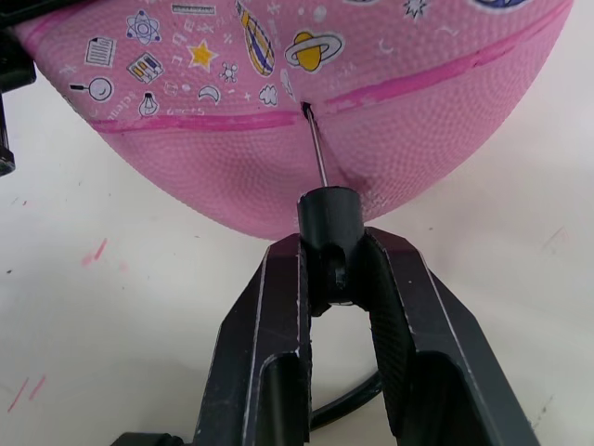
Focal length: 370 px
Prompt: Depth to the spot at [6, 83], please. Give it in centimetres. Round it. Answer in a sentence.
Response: It's 12 centimeters away.

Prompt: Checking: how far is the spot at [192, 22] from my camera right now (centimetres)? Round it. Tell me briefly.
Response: Approximately 11 centimeters.

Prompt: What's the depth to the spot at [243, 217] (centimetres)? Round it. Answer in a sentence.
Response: It's about 12 centimeters away.

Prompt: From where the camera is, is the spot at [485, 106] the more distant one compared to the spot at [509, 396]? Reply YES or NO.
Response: YES

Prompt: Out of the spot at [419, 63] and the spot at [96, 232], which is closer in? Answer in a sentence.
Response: The spot at [419, 63] is nearer.

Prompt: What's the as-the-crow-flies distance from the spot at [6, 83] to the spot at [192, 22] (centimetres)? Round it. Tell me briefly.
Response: Estimated: 7 centimeters.

